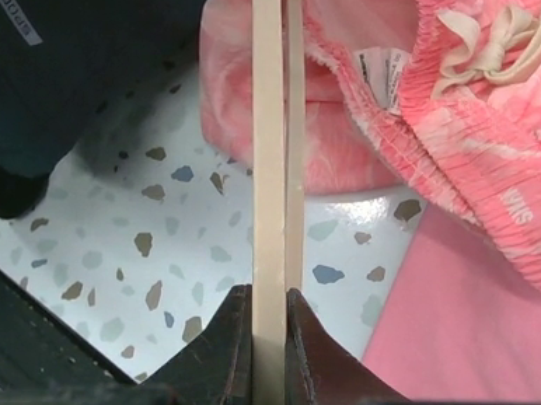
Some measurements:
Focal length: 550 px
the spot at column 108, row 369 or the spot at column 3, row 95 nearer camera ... The spot at column 3, row 95.
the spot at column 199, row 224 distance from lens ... 0.38 metres.
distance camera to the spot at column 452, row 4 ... 0.28 metres.
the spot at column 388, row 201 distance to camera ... 0.33 metres.
